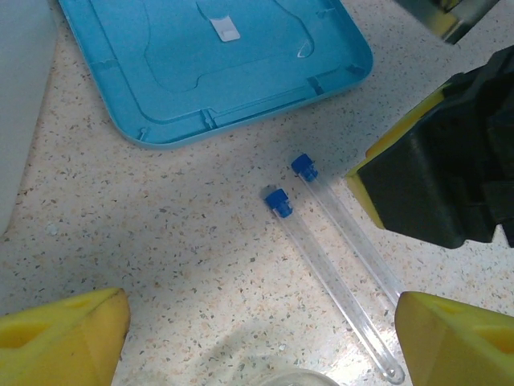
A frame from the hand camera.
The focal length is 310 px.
<question>Find the blue lid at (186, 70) in the camera frame (x right, y down, z forward) and report its coordinates in millimeters.</question>
<answer>(-59, -103, 262)</answer>
